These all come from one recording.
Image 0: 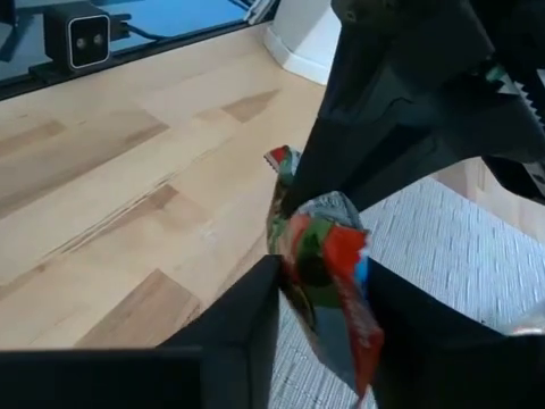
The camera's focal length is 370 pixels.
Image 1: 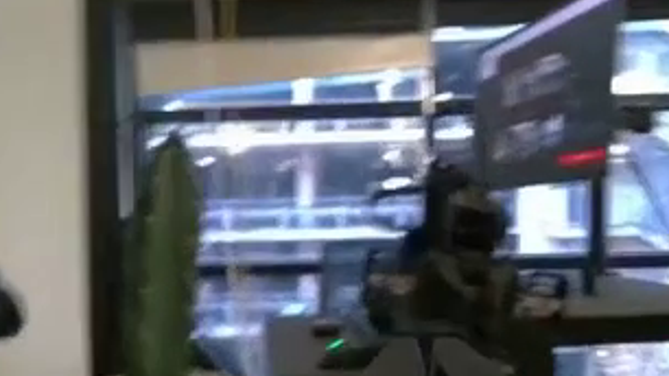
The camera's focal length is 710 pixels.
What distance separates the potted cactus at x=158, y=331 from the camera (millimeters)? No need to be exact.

The range from the camera to the potted cactus at x=158, y=331 is 608 mm.

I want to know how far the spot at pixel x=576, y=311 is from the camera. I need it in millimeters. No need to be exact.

Along the camera's viewing axis, the spot at pixel x=576, y=311 is 1036 mm out.

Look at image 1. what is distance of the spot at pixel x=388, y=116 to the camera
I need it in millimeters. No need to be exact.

The camera is separated from the spot at pixel x=388, y=116 by 3505 mm.

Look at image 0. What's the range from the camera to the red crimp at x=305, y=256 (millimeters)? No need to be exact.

The red crimp at x=305, y=256 is at a depth of 88 mm.

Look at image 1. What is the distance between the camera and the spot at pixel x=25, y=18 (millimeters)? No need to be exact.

The spot at pixel x=25, y=18 is at a depth of 3148 mm.

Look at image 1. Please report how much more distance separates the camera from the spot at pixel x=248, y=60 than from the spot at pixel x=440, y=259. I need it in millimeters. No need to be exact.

From the viewpoint, the spot at pixel x=248, y=60 is farther than the spot at pixel x=440, y=259 by approximately 2969 mm.

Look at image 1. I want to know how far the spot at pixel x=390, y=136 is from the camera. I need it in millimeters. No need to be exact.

The depth of the spot at pixel x=390, y=136 is 3500 mm.

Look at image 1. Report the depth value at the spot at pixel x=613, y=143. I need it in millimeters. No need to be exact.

The depth of the spot at pixel x=613, y=143 is 1077 mm.

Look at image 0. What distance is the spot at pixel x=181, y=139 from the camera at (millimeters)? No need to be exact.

The camera sees the spot at pixel x=181, y=139 at a depth of 326 mm.

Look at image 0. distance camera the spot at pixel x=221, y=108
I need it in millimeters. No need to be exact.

The z-distance from the camera to the spot at pixel x=221, y=108 is 382 mm.

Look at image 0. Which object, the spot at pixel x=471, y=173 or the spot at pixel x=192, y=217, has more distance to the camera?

Measured from the camera, the farther of the spot at pixel x=471, y=173 and the spot at pixel x=192, y=217 is the spot at pixel x=471, y=173.

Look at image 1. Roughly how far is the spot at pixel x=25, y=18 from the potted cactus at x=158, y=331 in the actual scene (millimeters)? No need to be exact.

The distance from the spot at pixel x=25, y=18 to the potted cactus at x=158, y=331 is 2924 mm.

